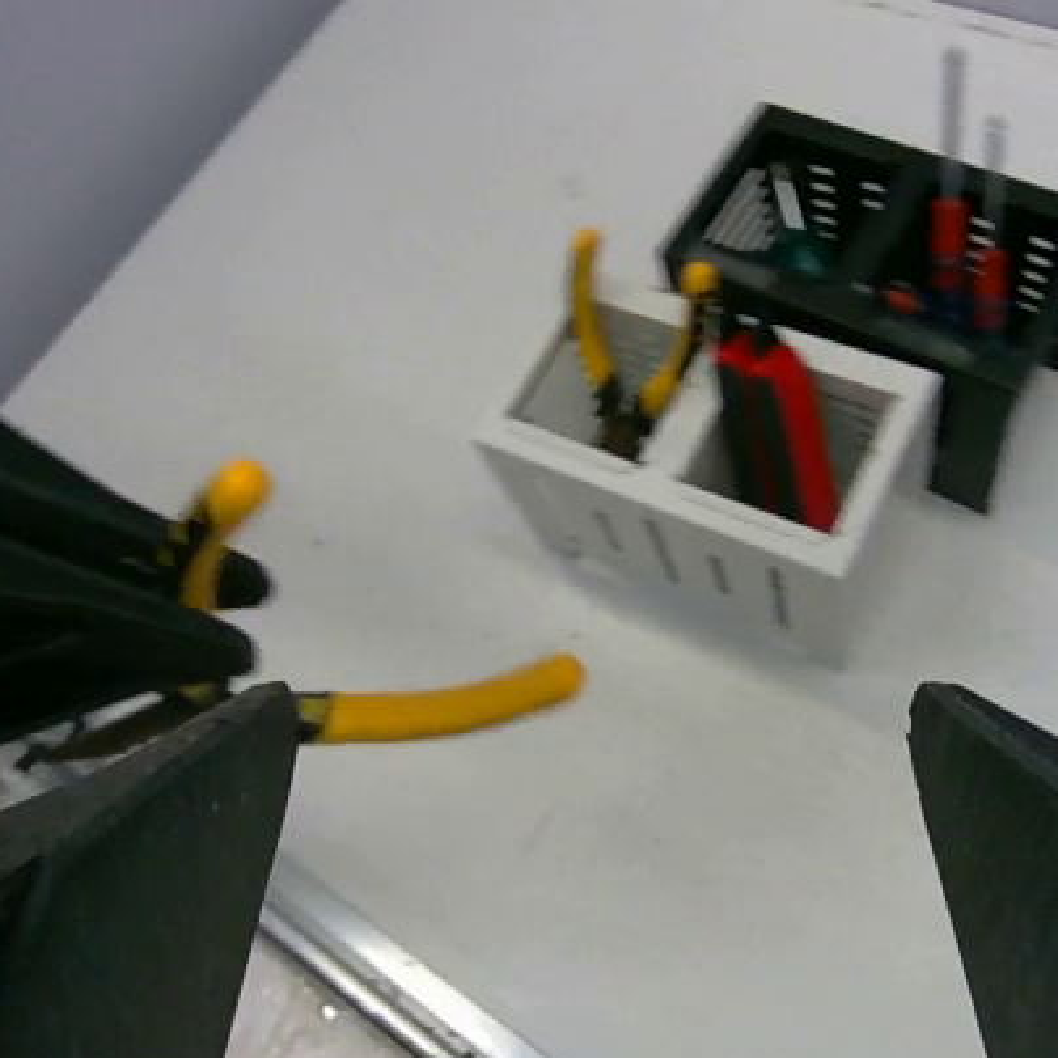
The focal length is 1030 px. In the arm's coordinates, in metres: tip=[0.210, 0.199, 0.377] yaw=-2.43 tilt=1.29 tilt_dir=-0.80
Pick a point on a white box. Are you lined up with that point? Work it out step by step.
White box: at (648, 540)
Going straight down, the gripper lands at: (786, 932)
Gap right in the picture ≈ -0.045 m
Gap up in the picture ≈ 0.172 m
Picture right, in the arm's axes = (cos(yaw), sin(yaw)) = (cos(-2.43), sin(-2.43)) = (-0.757, -0.653)
Picture up, in the arm's axes = (-sin(yaw), cos(yaw)) = (0.653, -0.757)
Move = gap right × picture right + gap up × picture up = -0.045 × (-0.757, -0.653) + 0.172 × (0.653, -0.757) = (0.146, -0.101) m
New position = tip + move = (0.210, 0.199) + (0.146, -0.101) = (0.356, 0.098) m
Distance to move = √(0.146² + (-0.101)²) = 0.178 m
Lined up (within 0.02 m)? 0.178 ≥ 0.02, so no
